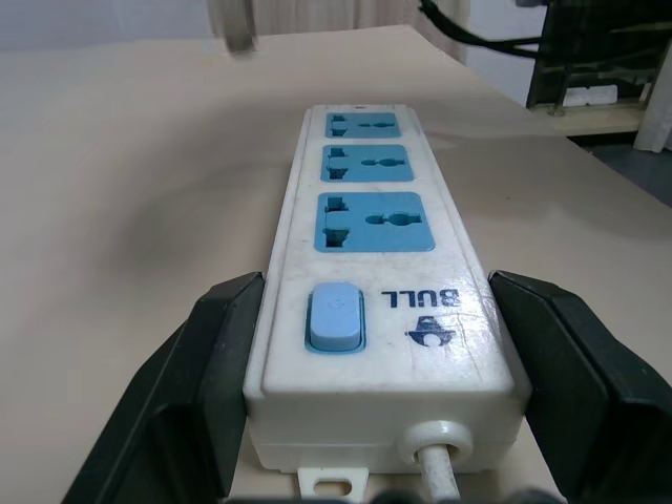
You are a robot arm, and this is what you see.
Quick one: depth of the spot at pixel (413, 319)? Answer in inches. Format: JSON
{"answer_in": 3.4}

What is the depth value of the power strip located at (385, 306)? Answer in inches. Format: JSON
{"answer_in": 3.6}

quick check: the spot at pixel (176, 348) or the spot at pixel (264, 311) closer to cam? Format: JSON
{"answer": "spot at pixel (176, 348)"}

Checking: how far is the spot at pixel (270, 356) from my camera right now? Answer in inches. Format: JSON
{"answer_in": 3.2}

